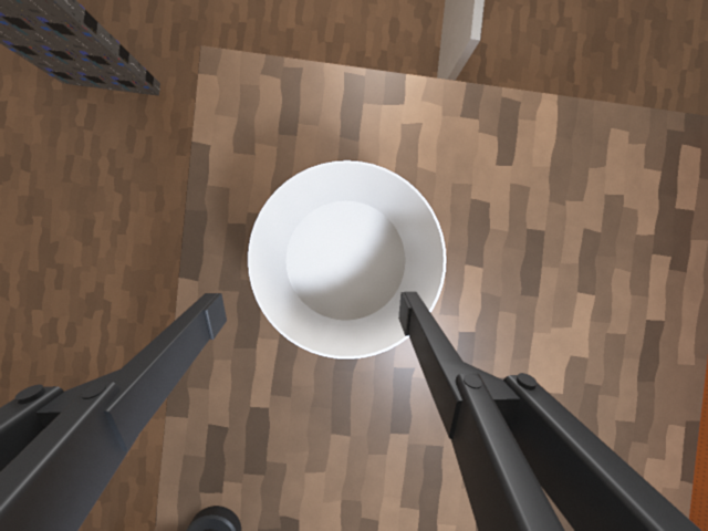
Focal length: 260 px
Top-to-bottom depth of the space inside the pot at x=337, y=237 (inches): 6.0
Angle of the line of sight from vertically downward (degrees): 3
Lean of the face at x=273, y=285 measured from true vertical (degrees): 3
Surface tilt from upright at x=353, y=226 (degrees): 90
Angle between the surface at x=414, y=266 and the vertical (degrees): 4
